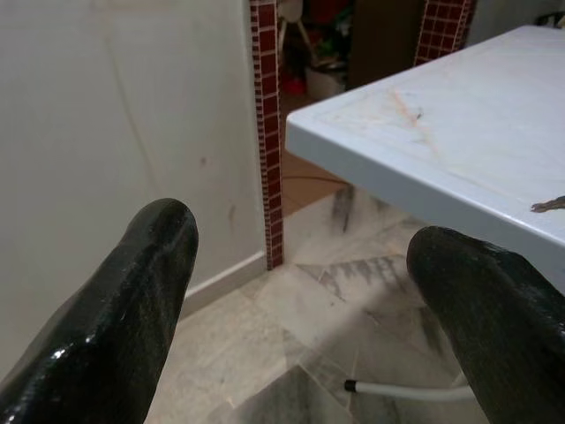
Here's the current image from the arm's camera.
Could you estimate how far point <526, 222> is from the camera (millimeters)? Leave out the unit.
271

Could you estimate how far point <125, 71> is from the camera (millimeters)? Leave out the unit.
682

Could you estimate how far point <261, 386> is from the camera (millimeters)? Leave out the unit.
891

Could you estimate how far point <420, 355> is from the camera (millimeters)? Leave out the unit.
933

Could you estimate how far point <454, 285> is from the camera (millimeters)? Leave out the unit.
84

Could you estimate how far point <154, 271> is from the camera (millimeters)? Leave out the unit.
71

